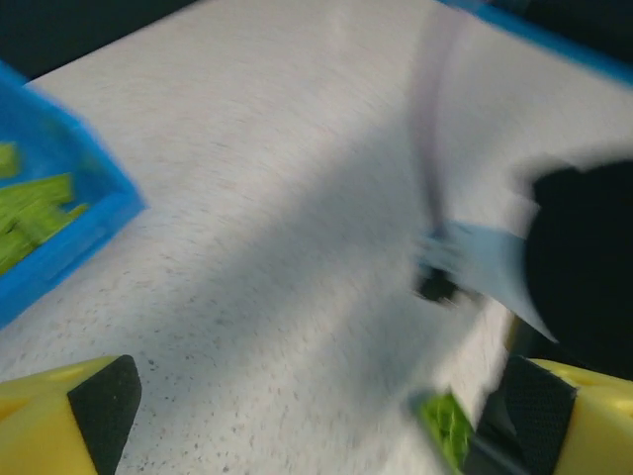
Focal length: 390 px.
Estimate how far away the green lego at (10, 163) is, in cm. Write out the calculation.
Physical size ≈ 3.8 cm
Opposite edges: (10, 142), (10, 177)
Apparent size = 177 - 142 = 35 px
Depth = focal length · physical size / apparent size = 390 · 3.8 / 35 = 42.3 cm
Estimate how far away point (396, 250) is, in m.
0.394
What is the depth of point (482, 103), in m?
0.528
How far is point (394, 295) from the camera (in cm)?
36.8
